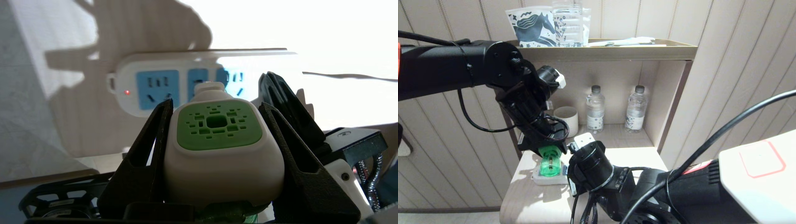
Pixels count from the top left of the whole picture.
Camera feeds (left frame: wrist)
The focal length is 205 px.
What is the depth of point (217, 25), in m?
0.190
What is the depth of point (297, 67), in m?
0.228
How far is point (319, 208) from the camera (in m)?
0.061
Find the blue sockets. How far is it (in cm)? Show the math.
Position in the image: (157, 88)
Opposite edges: (138, 91), (178, 88)
Apparent span = √((178 - 138)² + (91 - 88)²) = 40 px
Real span ≈ 4.0 cm
Depth = focal length · real span / apparent span = 205 · 4.0 / 40 = 20.5 cm
